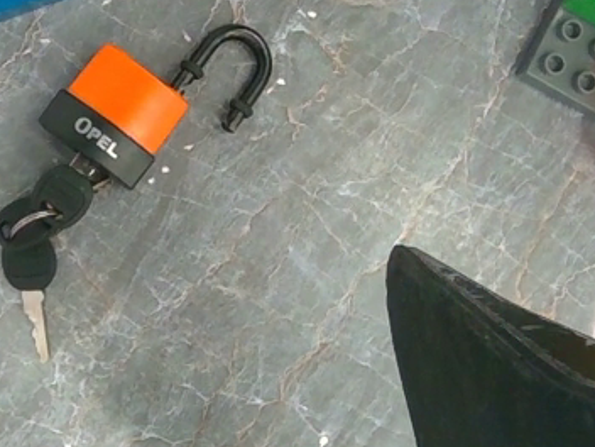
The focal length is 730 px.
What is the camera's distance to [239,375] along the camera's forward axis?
311 mm

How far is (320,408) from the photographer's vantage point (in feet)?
1.047

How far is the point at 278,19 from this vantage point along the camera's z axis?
0.999 ft

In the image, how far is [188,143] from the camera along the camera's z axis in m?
0.300

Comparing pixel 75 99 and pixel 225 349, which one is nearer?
pixel 75 99

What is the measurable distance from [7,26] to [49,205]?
3.03 inches

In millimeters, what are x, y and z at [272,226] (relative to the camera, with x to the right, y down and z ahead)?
(-11, 1, 310)

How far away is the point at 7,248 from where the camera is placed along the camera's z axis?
0.276 meters

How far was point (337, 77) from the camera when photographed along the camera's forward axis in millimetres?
311

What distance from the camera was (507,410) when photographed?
0.101m

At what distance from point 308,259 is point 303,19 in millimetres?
101

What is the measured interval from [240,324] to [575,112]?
171 millimetres

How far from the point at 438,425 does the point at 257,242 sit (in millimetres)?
188

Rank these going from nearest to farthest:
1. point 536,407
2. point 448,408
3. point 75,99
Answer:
1. point 536,407
2. point 448,408
3. point 75,99

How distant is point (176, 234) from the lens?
0.301 metres

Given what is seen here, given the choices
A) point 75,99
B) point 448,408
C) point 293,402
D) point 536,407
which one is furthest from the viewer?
point 293,402

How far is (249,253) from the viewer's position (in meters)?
0.308

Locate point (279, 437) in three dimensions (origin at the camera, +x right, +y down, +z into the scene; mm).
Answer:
(-9, 89, 316)

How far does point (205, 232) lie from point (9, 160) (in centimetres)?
8.6

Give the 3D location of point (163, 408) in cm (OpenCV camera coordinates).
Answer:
(-5.7, 7.7, 30.5)

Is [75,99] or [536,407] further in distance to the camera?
[75,99]

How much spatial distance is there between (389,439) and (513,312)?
0.226m

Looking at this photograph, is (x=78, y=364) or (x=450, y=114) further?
(x=450, y=114)
